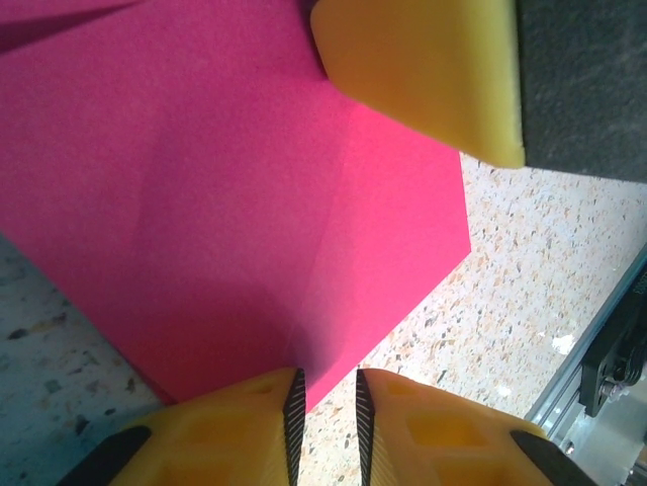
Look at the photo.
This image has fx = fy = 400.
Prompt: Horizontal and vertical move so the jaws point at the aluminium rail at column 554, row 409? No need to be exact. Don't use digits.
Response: right: fifteen centimetres, down: fourteen centimetres

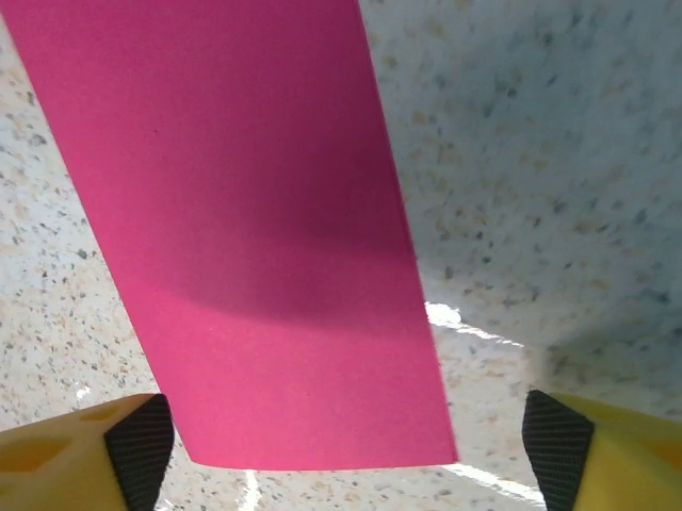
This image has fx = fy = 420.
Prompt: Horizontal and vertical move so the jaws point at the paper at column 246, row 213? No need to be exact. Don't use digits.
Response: left: three centimetres, up: three centimetres

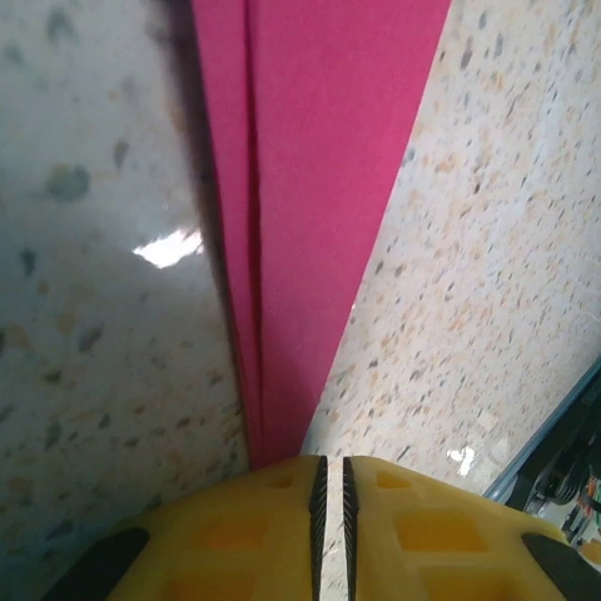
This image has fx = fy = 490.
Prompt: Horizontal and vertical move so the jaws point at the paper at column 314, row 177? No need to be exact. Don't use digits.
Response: left: zero centimetres, up: six centimetres

